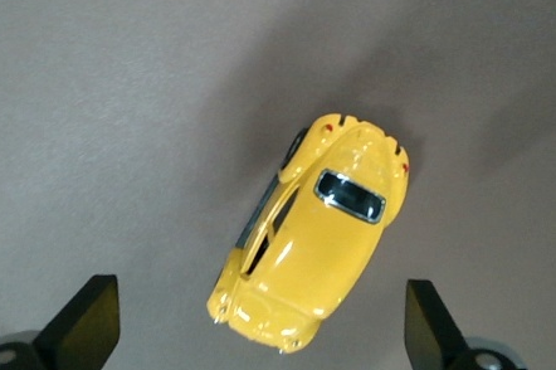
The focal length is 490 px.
Is the robot's tool lined up with the yellow beetle car at (x=313, y=238), allowing 4 cm of error?
yes
Given the gripper's current pointing direction, how far ahead of the fingertips is the yellow beetle car at (x=313, y=238)? Use a full sentence.
The axial distance from the jaws to the yellow beetle car at (x=313, y=238) is 1.3 cm.
